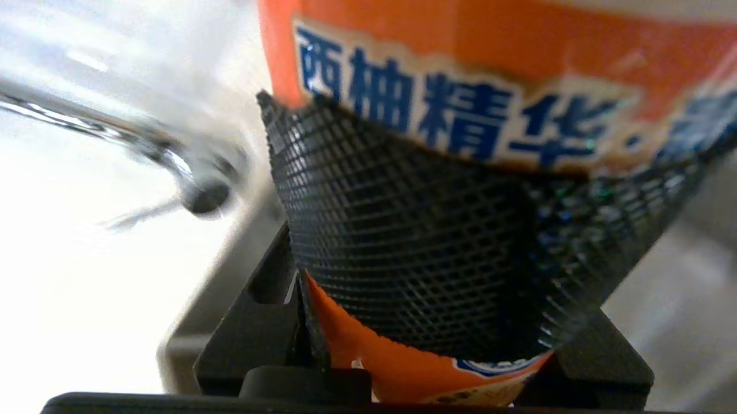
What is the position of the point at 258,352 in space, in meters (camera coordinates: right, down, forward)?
(-0.024, 0.030, 0.080)

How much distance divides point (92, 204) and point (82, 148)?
75mm

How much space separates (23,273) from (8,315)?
0.07 metres

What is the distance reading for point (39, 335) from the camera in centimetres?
49.1

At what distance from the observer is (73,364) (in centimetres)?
54.2

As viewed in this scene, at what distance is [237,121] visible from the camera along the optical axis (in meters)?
0.45

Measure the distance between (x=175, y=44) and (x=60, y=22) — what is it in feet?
0.30

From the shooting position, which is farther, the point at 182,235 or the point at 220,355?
the point at 182,235

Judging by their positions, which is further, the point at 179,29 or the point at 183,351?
the point at 183,351

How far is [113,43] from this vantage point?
1.151 feet

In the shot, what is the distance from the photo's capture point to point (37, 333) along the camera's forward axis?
488 mm

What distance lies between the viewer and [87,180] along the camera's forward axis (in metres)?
0.41

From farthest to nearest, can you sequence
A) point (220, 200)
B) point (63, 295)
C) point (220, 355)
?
point (63, 295) → point (220, 200) → point (220, 355)

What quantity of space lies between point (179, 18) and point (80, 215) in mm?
253

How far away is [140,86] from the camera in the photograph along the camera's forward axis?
1.258 ft

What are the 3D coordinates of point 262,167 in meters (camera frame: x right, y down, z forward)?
(-0.122, -0.051, 0.429)

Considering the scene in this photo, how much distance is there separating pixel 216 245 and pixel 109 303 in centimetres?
20.3

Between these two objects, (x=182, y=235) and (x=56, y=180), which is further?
(x=182, y=235)

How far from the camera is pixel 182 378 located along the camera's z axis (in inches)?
18.31

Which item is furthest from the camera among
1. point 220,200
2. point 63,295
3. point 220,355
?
point 63,295

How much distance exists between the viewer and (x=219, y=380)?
0.247 feet

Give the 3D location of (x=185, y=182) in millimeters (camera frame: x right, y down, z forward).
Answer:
(-179, -28, 362)

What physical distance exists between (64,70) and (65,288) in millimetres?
284
